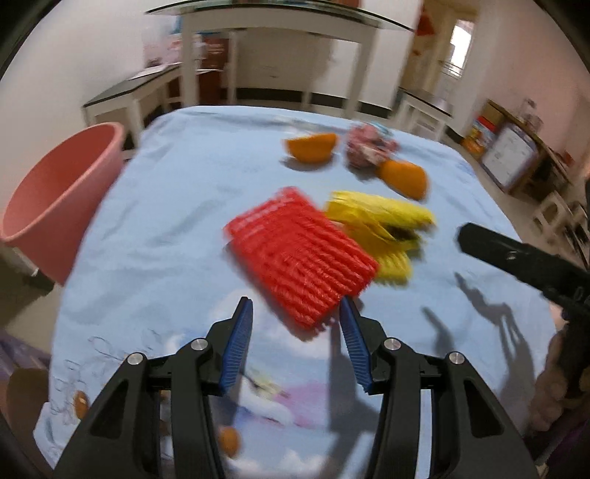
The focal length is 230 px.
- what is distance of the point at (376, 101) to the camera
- 67.2 inches
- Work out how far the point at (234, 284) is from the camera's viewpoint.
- 5.6 inches
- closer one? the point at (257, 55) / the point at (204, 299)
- the point at (204, 299)
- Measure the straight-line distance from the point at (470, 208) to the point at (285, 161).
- 9.7 inches
